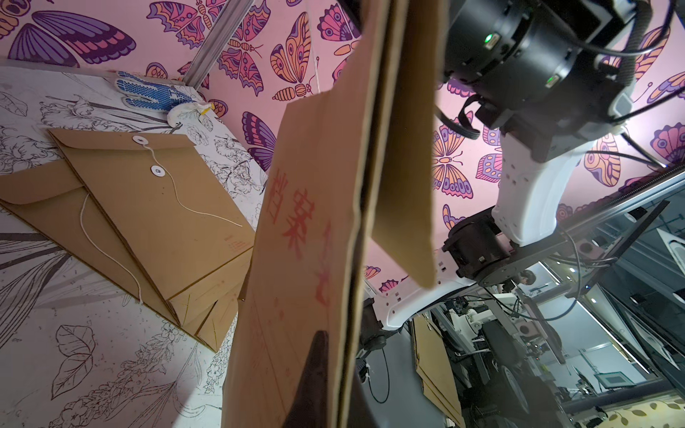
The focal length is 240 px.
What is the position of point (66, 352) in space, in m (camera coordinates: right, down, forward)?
(-0.283, 0.143, 0.257)

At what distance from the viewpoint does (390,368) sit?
26.76 inches

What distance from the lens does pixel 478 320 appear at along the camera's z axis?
128.0 cm

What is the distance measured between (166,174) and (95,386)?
33.2cm

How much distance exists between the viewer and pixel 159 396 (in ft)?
0.960

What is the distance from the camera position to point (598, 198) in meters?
0.628

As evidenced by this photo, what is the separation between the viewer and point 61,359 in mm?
251

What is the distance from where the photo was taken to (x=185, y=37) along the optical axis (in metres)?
0.625

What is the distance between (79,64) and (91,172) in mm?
278

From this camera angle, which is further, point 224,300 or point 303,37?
point 303,37

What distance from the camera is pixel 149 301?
0.337 meters

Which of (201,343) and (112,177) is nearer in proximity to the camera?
(201,343)

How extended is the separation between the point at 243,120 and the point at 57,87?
0.414m

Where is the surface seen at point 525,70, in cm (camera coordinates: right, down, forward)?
(13.0, -8.7, 16.0)

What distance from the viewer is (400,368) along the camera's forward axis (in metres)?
0.720

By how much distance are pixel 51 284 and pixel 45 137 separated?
0.725 feet

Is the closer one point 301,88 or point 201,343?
point 201,343
